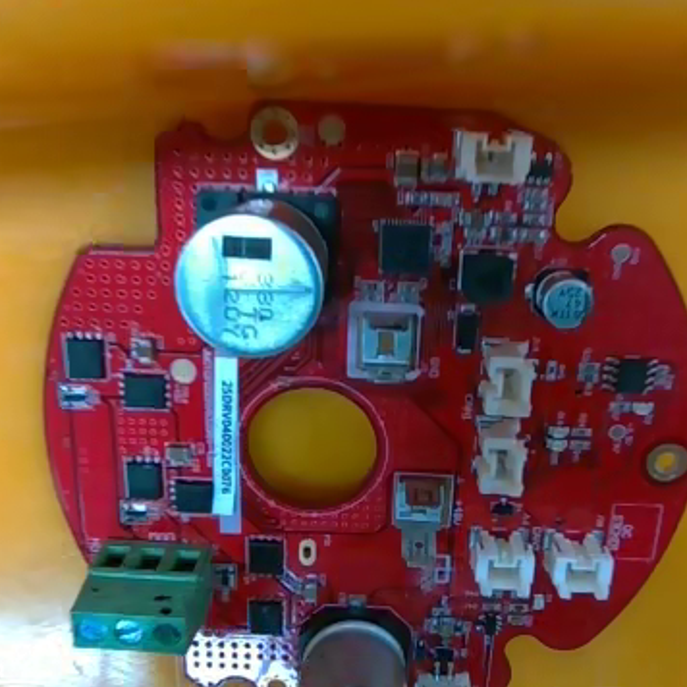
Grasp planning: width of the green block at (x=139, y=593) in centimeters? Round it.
2
